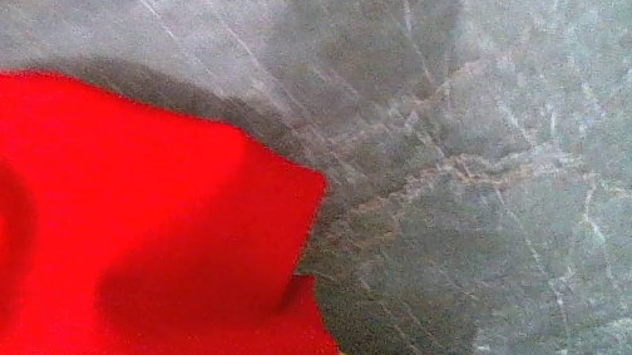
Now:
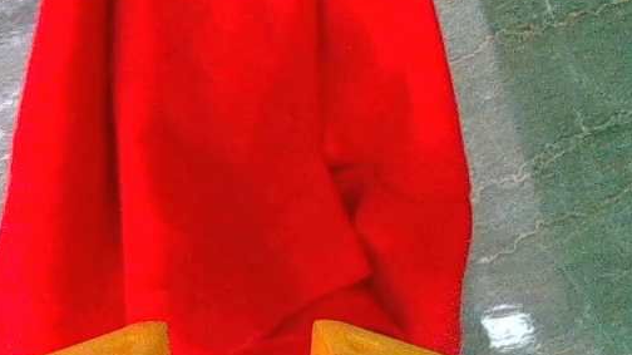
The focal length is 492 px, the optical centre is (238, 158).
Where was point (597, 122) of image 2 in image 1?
out of view
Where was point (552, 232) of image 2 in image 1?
out of view
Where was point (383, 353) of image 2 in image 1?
on the gripper
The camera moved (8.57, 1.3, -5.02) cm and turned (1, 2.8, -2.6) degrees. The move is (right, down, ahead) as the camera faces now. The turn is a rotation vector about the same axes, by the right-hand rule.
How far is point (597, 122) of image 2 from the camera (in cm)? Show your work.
In image 1: out of view, so can't triangulate
Estimated depth ≈ 10.9 cm
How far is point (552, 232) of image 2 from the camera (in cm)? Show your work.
In image 1: out of view, so can't triangulate
Estimated depth ≈ 11.7 cm
